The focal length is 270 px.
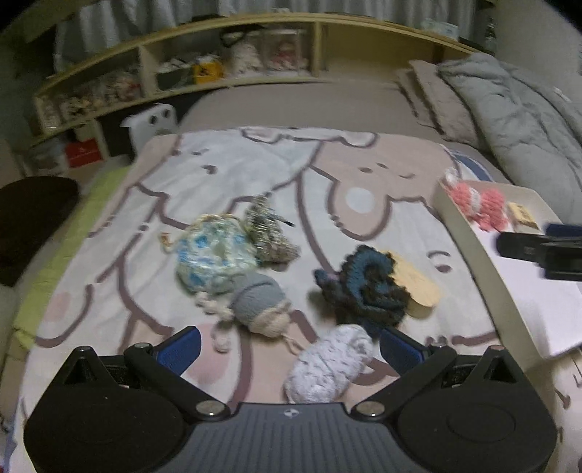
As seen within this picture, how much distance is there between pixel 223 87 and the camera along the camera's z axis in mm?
878

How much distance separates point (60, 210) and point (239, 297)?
3.081 ft

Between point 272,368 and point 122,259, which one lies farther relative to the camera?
point 122,259

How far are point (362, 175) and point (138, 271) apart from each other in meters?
0.370

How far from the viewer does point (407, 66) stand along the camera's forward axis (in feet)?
3.135

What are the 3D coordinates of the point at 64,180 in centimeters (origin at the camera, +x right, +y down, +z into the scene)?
(-83.2, -31.1, 70.4)

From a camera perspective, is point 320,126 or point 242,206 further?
point 320,126

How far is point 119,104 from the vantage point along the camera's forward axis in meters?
0.854

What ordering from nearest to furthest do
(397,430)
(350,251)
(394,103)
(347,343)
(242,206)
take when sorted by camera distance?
(397,430)
(347,343)
(350,251)
(242,206)
(394,103)

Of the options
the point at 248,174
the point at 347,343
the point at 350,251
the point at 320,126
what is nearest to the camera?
the point at 347,343

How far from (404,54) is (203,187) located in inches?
48.57

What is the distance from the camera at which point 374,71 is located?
100.1 cm

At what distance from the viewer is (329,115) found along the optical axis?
0.642m

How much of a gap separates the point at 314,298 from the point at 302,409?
0.212 m

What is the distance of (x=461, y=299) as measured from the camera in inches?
10.70

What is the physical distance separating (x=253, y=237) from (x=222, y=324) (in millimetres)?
101

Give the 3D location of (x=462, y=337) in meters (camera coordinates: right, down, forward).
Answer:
(0.184, 0.078, 0.240)

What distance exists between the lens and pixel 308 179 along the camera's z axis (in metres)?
0.415

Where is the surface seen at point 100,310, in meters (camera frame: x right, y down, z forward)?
(-0.200, 0.048, 0.233)

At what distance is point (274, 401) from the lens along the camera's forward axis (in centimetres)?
19.6

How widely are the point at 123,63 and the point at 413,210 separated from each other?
133.6 cm

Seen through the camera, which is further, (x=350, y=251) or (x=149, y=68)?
(x=149, y=68)

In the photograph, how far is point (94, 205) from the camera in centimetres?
58.0
